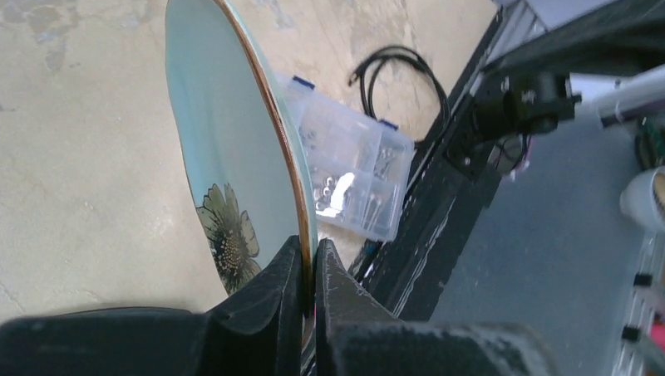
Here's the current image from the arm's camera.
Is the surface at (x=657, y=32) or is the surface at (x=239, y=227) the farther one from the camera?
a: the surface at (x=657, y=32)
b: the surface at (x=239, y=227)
b

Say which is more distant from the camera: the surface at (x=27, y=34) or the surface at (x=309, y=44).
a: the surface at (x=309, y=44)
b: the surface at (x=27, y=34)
a

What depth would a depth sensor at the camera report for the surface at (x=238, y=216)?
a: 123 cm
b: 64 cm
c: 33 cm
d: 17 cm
d

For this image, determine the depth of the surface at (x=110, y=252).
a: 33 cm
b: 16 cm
a

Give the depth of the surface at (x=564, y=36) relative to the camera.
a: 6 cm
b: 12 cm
b

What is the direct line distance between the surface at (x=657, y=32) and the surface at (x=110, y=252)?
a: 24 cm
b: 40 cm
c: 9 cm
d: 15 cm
b

